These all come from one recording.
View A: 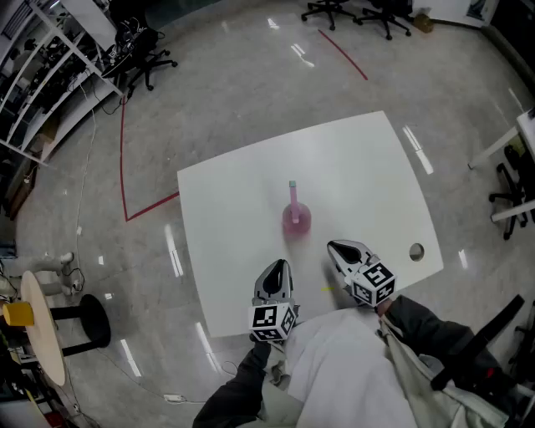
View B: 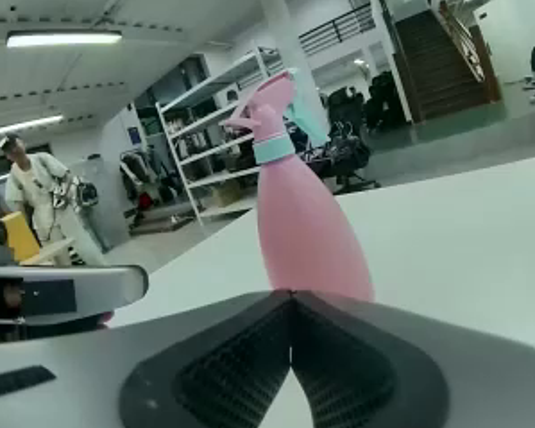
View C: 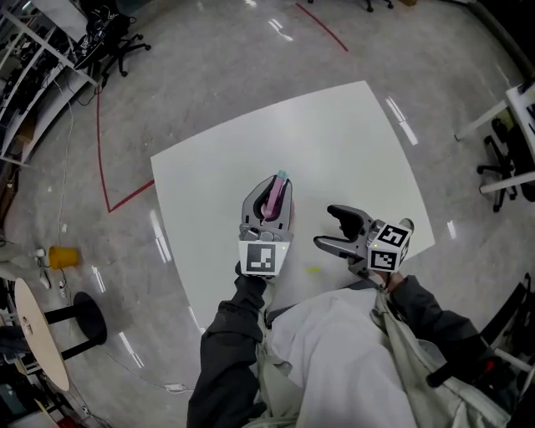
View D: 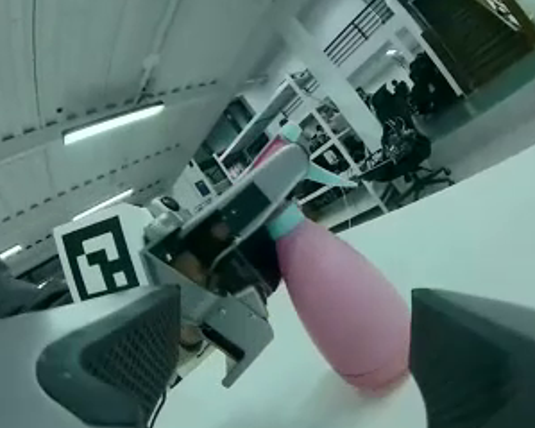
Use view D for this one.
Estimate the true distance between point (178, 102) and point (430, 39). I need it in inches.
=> Roughly 156.9 in
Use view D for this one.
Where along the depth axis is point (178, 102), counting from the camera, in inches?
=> Roughly 133.1 in
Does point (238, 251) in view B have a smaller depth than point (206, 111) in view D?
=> Yes
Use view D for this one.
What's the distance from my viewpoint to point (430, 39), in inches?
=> Roughly 127.6 in
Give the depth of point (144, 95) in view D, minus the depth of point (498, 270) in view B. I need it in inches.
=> 111.2 in
